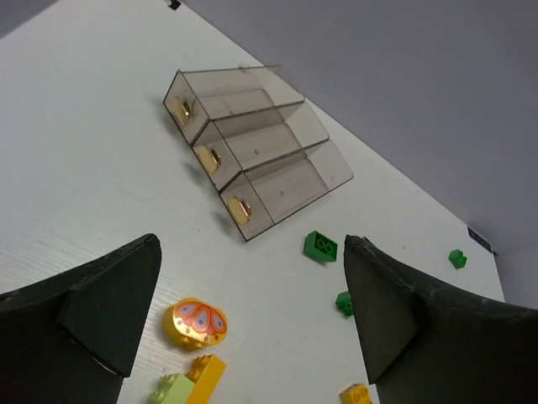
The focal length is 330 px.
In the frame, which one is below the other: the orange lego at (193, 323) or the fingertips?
The orange lego at (193, 323)

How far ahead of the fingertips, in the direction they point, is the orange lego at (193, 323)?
Approximately 3.6 cm

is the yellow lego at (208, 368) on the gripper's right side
Nope

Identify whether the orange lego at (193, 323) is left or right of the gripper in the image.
Left

